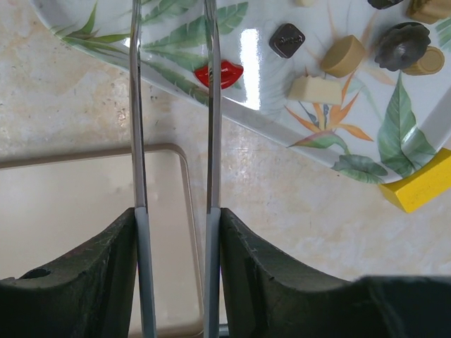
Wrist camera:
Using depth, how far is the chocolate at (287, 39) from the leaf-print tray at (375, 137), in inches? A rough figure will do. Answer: 4 in
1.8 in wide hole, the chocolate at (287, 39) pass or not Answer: yes
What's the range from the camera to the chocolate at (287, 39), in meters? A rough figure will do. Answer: 0.20 m
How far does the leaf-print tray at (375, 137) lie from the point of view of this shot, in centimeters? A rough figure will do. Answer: 23 cm
